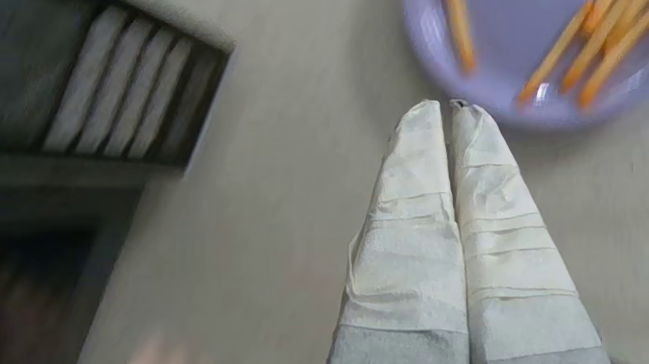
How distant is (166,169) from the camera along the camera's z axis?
0.36 m

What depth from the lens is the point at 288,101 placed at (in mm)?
380

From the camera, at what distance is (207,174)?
38.5 centimetres

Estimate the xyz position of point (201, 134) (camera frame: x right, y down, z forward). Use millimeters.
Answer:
(-84, -34, 384)

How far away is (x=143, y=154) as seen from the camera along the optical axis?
1.107ft

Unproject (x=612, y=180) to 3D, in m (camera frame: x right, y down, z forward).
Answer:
(0.191, 0.000, 0.332)

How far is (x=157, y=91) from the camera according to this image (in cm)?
33.2

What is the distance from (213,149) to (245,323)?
122 mm

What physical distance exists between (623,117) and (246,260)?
0.27m

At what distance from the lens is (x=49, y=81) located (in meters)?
0.27

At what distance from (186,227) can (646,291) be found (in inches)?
12.31

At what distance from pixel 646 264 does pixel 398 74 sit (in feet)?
0.68

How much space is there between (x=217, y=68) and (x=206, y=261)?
0.437ft

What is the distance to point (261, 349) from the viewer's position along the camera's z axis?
377 mm

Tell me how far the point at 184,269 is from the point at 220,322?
4.5 cm

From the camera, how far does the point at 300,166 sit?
37.5cm

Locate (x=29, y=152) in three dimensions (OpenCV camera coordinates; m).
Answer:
(-0.138, -0.014, 0.269)

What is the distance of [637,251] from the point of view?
327mm
